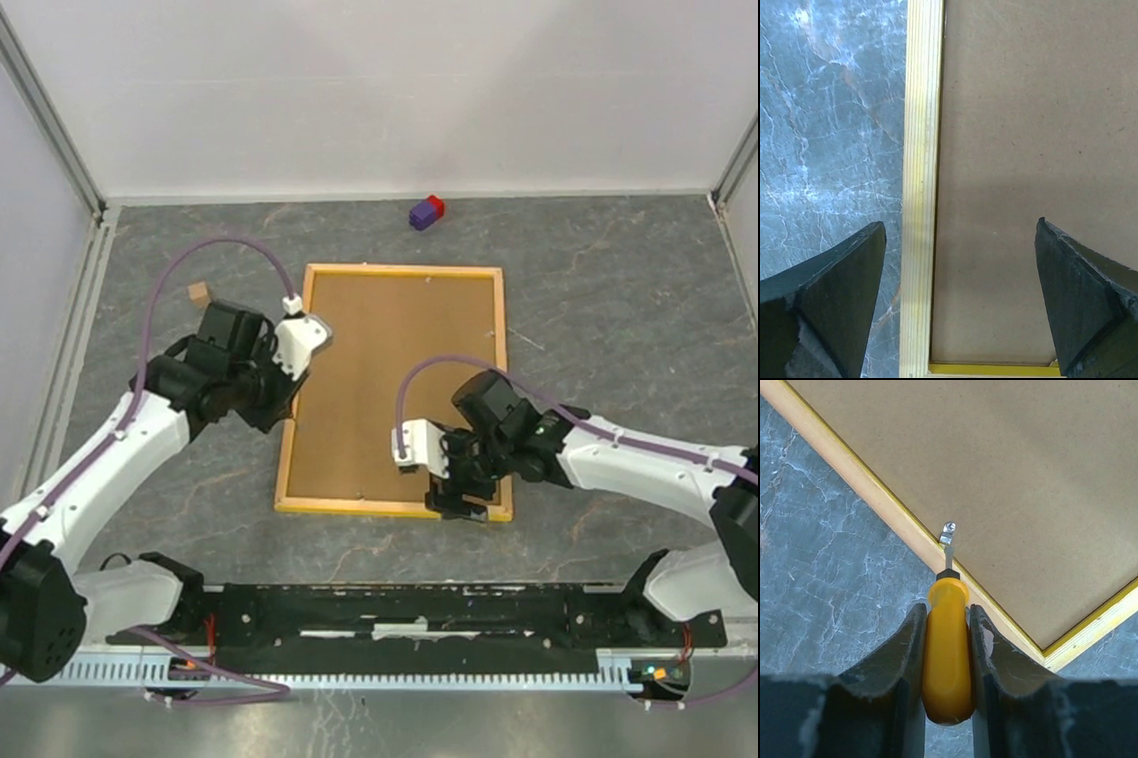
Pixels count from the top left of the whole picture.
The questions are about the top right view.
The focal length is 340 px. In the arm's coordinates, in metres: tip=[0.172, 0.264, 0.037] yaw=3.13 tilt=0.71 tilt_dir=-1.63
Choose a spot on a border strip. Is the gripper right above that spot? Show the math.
Border strip: pixel (920, 157)
Going straight down, the gripper lands at: (958, 216)
Error right in the image ≈ -0.017 m
Error up in the image ≈ 0.030 m
Image right, in the arm's axes = (cos(yaw), sin(yaw)) = (cos(3.13), sin(3.13)) = (-1.000, 0.012)
Image up, in the arm's axes = (-sin(yaw), cos(yaw)) = (-0.012, -1.000)
Move = error right · image right + error up · image up = -0.017 · (-1.000, 0.012) + 0.030 · (-0.012, -1.000) = (0.017, -0.030) m
Target = tip + move = (0.172, 0.264) + (0.017, -0.030) = (0.189, 0.234) m
Length of the move = √(0.017² + (-0.030)²) = 0.034 m
Lined up (within 0.02 m)? 0.034 ≥ 0.02, so no
